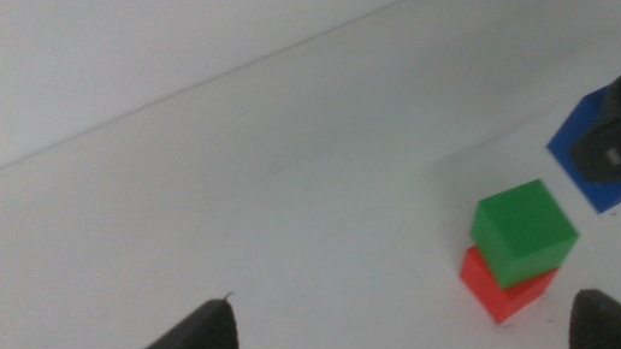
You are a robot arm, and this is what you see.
In the photo, the green cube near x=522, y=231 is found to the right of the gripper.
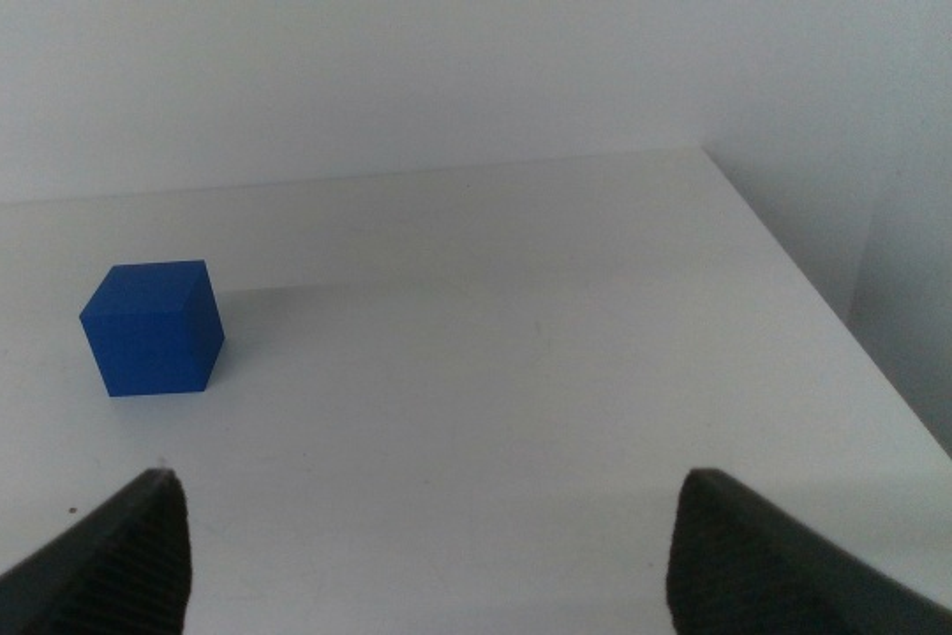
In the photo, the blue cube is found to the left of the gripper.
